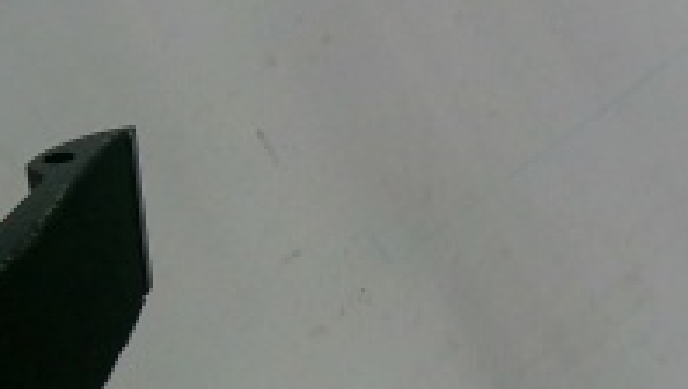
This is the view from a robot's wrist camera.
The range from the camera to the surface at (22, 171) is 276 millimetres.
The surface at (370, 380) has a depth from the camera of 270 millimetres.
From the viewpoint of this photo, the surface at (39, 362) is 76 millimetres away.
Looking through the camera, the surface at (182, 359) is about 272 millimetres away.
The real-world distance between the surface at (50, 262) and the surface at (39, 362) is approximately 10 millimetres.
